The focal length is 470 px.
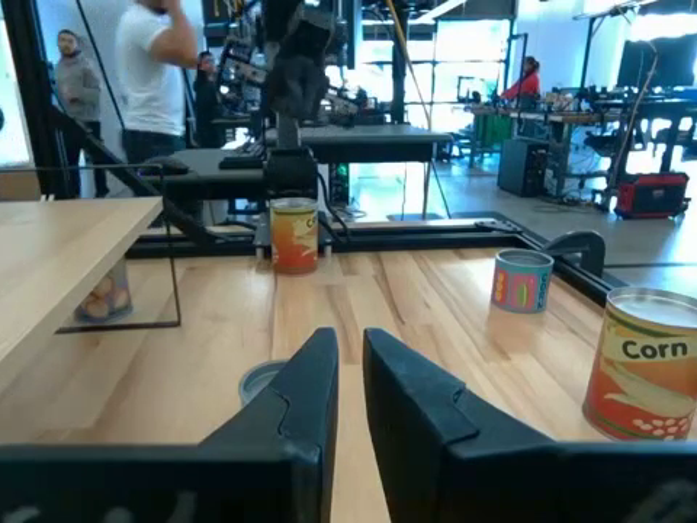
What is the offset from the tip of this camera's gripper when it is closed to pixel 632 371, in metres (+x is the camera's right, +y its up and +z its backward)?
(0.197, -0.058, -0.233)

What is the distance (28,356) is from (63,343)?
0.327 metres

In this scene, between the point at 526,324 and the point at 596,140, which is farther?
the point at 596,140

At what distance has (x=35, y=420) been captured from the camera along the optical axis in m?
0.358

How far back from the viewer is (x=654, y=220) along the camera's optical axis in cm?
424.9

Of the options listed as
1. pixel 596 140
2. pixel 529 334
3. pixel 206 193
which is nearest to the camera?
pixel 529 334

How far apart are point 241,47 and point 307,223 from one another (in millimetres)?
236

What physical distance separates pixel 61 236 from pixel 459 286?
1.550 ft

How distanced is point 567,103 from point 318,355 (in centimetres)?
495.1

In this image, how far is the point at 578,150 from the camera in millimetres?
4783

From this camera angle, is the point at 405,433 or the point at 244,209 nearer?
the point at 405,433

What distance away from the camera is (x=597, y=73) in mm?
4733

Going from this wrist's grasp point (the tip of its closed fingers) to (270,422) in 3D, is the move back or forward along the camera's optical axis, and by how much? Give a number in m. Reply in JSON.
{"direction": "back", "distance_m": 0.047}

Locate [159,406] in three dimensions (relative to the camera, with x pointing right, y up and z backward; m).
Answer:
(-0.161, -0.122, -0.384)

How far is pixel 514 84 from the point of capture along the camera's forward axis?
4775 mm

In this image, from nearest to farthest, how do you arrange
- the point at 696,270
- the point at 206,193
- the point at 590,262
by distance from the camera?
the point at 590,262, the point at 206,193, the point at 696,270

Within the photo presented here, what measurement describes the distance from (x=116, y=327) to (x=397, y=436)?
50.7 centimetres

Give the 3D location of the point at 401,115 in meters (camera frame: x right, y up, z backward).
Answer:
(0.178, 0.501, -1.628)

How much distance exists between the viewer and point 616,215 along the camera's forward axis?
173.57 inches

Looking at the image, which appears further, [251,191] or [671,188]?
[671,188]

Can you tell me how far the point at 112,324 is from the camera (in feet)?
1.686

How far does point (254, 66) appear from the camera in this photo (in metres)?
0.552

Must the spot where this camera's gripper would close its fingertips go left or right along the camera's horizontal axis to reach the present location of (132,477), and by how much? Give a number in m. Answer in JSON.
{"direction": "left", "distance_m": 0.019}

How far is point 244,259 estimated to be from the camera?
0.736 metres

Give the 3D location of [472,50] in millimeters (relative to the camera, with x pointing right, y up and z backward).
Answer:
(1234, 2118, -4791)

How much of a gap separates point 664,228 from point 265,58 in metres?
4.350

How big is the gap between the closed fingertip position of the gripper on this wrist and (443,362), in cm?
36.7
